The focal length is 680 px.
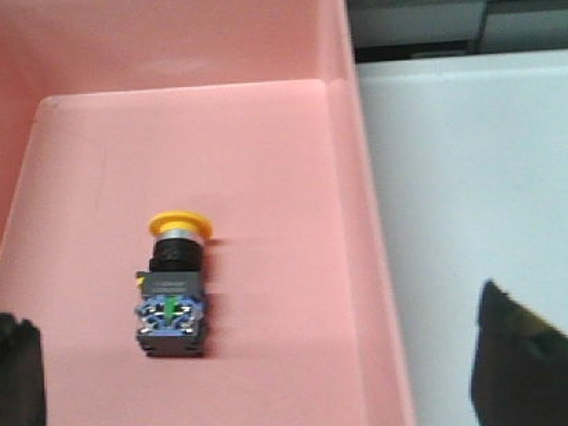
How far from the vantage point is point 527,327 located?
0.338 feet

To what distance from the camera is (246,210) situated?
0.440 m

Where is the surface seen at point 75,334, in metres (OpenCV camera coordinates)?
(-0.122, 0.070, 0.396)

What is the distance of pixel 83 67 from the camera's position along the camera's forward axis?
481 millimetres

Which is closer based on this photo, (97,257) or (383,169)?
(97,257)

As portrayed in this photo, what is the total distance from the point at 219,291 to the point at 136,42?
0.610 ft

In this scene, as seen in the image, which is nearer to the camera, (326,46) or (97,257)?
(97,257)

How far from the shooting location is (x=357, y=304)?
1.276 ft

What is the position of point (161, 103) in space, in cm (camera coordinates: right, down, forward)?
(-9.1, -8.1, 49.6)

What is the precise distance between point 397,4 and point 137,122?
20.2cm

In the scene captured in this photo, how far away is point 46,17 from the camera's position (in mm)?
443

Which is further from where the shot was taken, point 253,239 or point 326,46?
point 326,46

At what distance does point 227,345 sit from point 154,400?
0.049 meters

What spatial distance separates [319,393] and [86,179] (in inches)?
8.42

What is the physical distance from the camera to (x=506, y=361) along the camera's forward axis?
0.347ft

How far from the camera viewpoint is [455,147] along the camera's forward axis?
18.25 inches

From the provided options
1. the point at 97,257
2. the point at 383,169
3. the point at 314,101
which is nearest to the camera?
the point at 97,257

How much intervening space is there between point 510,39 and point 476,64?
1.35 inches

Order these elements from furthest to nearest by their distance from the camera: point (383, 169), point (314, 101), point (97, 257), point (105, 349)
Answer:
1. point (314, 101)
2. point (383, 169)
3. point (97, 257)
4. point (105, 349)

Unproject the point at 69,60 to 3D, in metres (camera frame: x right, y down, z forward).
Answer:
(-0.154, -0.109, 0.475)

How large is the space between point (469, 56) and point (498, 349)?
17.90 inches

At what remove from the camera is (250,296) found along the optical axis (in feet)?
1.331

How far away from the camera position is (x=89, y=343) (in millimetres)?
392
